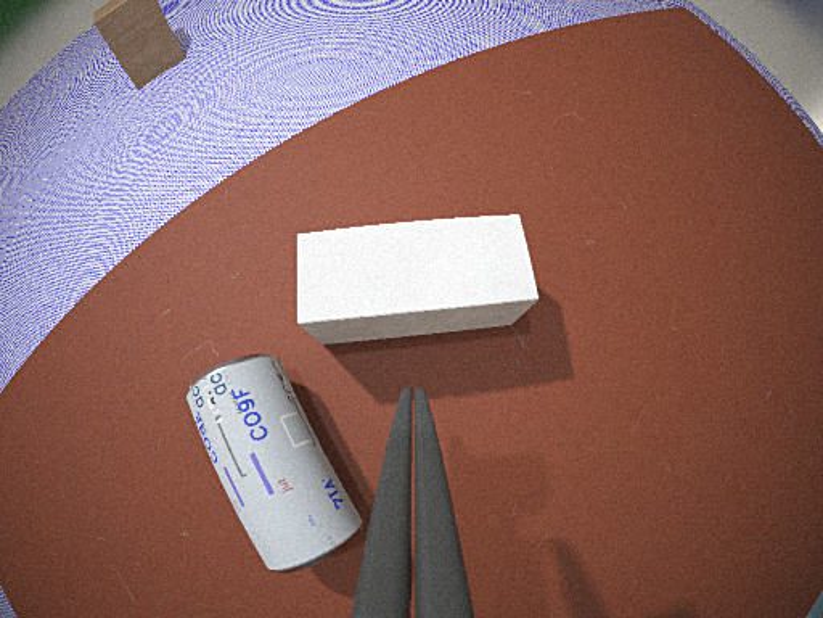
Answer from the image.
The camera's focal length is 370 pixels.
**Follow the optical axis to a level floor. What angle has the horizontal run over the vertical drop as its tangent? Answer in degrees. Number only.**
16

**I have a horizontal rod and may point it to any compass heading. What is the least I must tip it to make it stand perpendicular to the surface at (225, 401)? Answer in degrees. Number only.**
84

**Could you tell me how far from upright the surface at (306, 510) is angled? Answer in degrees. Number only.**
59

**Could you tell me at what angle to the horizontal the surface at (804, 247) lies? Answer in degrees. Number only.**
0

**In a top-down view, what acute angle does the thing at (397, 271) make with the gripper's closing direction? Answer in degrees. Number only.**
6

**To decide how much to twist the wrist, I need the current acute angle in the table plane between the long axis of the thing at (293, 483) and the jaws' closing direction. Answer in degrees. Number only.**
61

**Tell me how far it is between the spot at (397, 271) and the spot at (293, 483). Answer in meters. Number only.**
0.13

